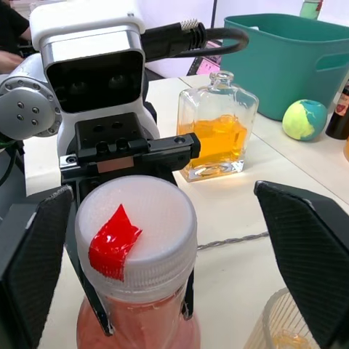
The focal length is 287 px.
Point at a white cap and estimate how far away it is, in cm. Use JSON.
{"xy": [136, 227], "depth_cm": 8.1}
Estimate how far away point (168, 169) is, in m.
0.155
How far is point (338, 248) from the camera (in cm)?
6.3
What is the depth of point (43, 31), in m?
0.108
